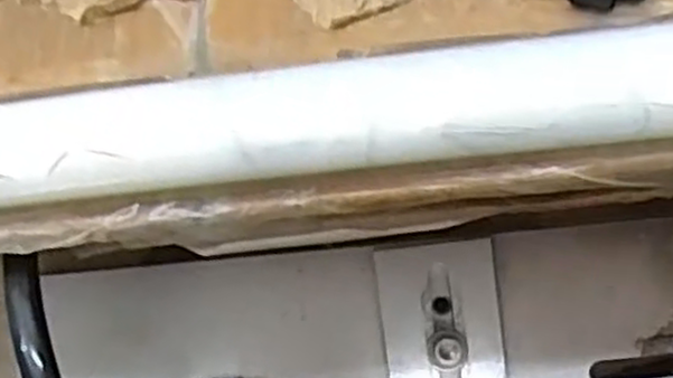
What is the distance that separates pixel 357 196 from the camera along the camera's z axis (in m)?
0.195

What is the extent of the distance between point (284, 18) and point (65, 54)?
5.7 centimetres

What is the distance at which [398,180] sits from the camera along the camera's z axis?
0.194m

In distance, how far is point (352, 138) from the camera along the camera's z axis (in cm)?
18.7

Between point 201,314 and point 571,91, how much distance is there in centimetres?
14.6

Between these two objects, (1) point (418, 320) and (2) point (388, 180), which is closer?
(2) point (388, 180)

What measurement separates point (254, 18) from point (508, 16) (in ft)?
0.211

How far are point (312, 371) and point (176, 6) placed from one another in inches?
4.66

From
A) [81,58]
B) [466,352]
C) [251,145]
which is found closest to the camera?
[251,145]

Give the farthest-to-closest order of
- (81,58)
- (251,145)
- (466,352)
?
(466,352) > (81,58) > (251,145)

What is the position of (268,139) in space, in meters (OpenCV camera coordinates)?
(-0.015, -0.011, 0.189)

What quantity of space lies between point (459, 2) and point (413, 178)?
0.051m

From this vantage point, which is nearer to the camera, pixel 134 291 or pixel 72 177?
pixel 72 177

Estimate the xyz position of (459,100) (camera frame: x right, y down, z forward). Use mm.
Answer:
(28, -20, 186)

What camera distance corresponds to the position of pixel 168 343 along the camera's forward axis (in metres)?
0.273

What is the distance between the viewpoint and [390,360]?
260 millimetres

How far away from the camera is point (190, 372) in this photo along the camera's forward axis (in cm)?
26.9

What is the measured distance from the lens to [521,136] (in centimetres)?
18.4

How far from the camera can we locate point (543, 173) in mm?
190

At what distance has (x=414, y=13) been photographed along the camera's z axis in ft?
0.702

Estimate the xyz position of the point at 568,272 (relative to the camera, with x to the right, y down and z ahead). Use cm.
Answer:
(7.6, 2.7, 26.6)

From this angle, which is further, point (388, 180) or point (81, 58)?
point (81, 58)

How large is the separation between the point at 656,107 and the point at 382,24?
0.233 feet
